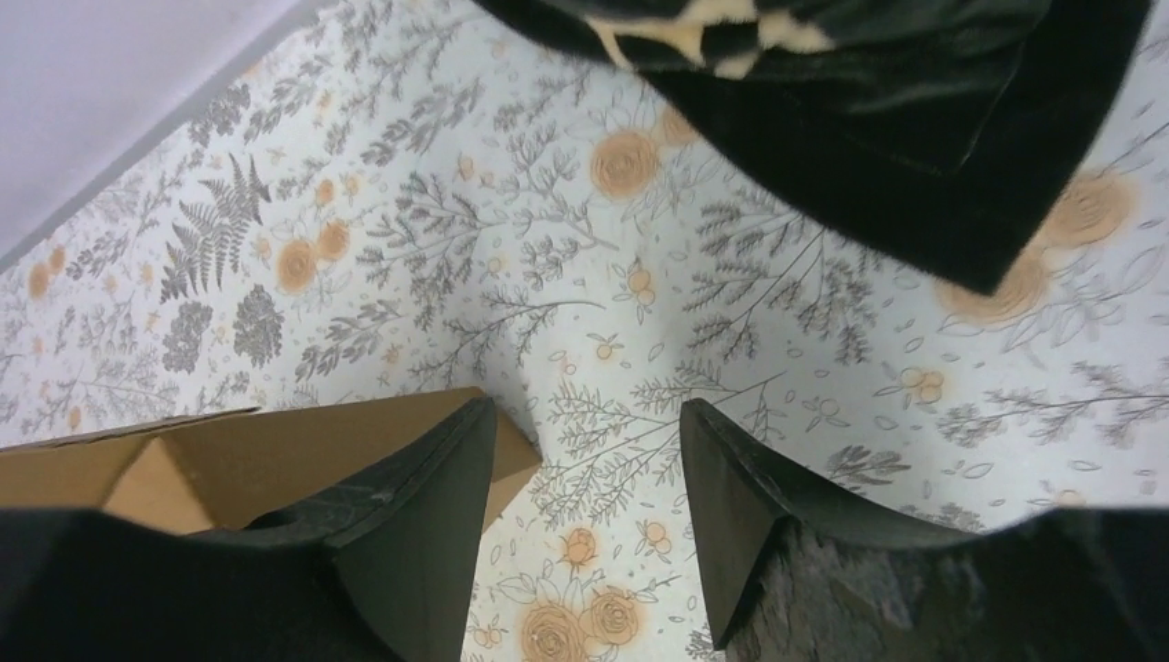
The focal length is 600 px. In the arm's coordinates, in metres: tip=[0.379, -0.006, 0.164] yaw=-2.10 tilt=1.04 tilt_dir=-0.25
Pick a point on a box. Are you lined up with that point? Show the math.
Box: pixel (188, 475)
Going straight down, the gripper lands at: (734, 404)
Offset right in the image: about -0.123 m
Offset up in the image: about -0.019 m
Image right, in the arm's axes = (cos(yaw), sin(yaw)) = (cos(-2.10), sin(-2.10)) = (-0.505, -0.863)
Image up, in the arm's axes = (-sin(yaw), cos(yaw)) = (0.863, -0.505)
Move = offset right * image right + offset up * image up = -0.123 * (-0.505, -0.863) + (-0.019) * (0.863, -0.505) = (0.046, 0.116) m
New position = tip + move = (0.379, -0.006) + (0.046, 0.116) = (0.425, 0.110) m
Distance to move = sqrt(0.046^2 + 0.116^2) = 0.125 m
Lined up (within 0.02 m)? 0.125 >= 0.02, so no
